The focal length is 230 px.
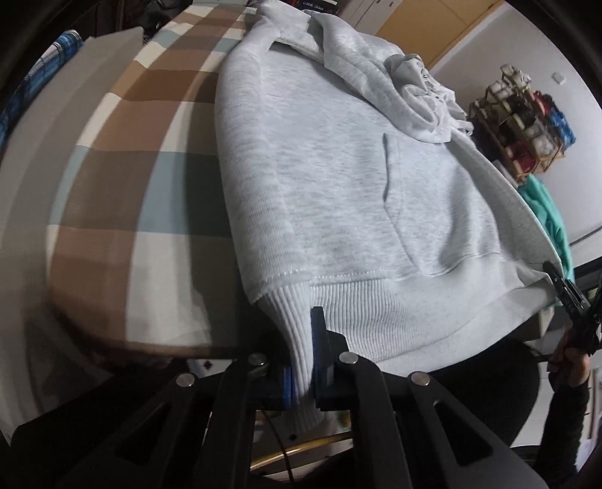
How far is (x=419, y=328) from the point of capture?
0.472 ft

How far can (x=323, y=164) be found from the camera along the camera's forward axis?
0.167 metres

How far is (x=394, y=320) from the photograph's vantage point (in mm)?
137

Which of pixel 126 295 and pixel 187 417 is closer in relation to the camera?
pixel 187 417

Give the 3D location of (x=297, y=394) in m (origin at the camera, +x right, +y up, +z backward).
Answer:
(-0.002, -0.054, -0.082)

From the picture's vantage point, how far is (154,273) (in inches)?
4.13

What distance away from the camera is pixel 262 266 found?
90mm

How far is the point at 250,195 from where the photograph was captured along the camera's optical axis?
101mm

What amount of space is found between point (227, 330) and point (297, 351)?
0.146 ft

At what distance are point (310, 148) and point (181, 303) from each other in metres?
0.142

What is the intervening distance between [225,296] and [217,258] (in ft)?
0.070

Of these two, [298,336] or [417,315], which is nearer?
[298,336]

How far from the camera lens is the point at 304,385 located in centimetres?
8.3

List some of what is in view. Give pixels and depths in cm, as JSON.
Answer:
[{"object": "grey hoodie", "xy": [338, 180], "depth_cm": 16.6}, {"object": "checked bed", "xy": [124, 177], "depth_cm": 10.8}]

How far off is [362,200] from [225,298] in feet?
0.386

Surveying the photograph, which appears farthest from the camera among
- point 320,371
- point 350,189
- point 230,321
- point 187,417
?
point 350,189

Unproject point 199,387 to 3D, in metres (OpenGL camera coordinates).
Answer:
(-0.036, -0.045, -0.067)

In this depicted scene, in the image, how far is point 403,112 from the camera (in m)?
0.214
